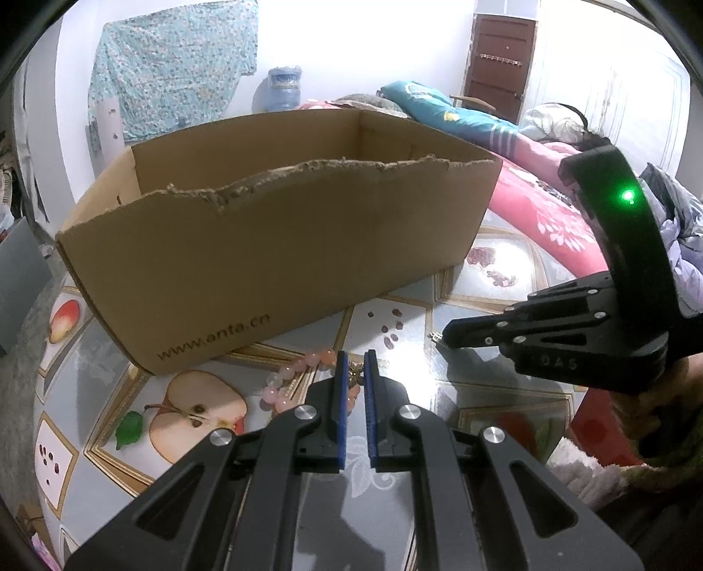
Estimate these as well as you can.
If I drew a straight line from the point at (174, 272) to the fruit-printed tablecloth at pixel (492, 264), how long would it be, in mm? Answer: 277 millimeters
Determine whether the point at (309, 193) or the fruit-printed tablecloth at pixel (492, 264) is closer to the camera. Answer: The point at (309, 193)
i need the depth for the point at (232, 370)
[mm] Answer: 155 millimeters
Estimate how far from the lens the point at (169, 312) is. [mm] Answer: 115 millimeters
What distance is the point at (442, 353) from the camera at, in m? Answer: 0.179 meters
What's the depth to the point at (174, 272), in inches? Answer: 4.0 inches
